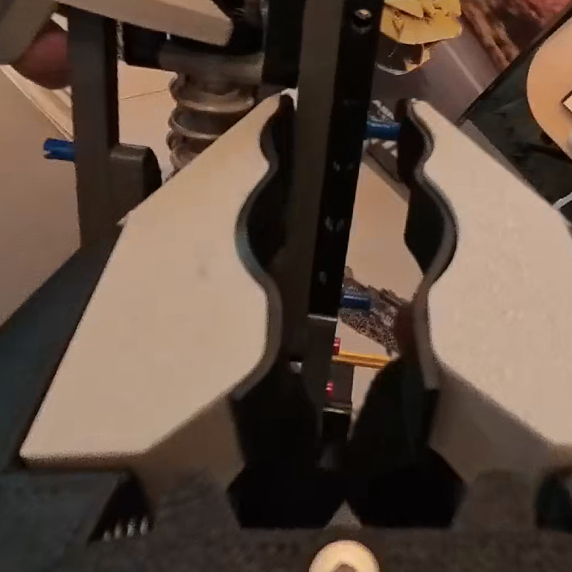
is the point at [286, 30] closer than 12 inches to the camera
yes
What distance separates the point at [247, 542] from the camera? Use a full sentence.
The point at [247, 542] has a depth from the camera of 2.3 inches.
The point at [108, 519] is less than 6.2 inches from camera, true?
yes
